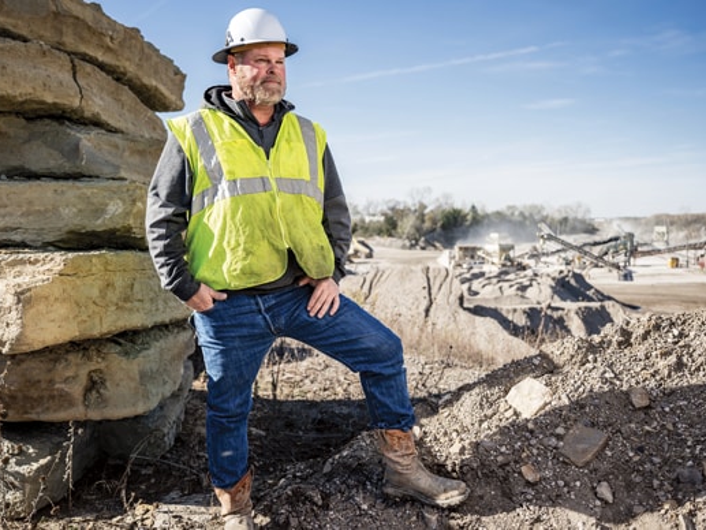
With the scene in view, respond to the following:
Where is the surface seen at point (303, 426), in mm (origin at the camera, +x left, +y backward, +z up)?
(412, -4594, -1341)

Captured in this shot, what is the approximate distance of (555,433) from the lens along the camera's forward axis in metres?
3.16

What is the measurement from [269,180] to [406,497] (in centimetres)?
178

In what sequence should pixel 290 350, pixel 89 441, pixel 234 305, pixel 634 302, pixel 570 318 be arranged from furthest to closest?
pixel 634 302, pixel 570 318, pixel 290 350, pixel 89 441, pixel 234 305

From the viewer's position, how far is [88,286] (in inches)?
124

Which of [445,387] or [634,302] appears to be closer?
[445,387]

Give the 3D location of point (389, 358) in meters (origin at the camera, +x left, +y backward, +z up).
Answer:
(-0.19, -2.86, -0.48)

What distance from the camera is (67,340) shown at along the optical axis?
3.15 metres

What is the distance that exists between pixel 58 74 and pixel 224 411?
2.46 m

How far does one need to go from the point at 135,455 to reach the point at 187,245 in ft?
6.01

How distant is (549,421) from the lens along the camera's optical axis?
3.24m

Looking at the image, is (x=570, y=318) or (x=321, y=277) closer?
(x=321, y=277)

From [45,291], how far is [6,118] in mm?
1325

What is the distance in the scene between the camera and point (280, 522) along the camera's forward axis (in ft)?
9.19

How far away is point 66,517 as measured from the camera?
9.93 ft

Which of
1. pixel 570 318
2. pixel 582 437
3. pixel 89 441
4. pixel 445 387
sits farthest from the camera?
pixel 570 318

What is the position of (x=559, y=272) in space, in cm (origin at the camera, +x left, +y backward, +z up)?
(-556, -1538, -20)

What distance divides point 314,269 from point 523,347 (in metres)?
5.63

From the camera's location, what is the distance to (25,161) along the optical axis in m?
3.45

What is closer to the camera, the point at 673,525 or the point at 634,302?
the point at 673,525

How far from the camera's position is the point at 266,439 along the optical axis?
4252 millimetres

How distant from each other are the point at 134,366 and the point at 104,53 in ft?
7.29

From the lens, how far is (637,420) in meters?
3.18
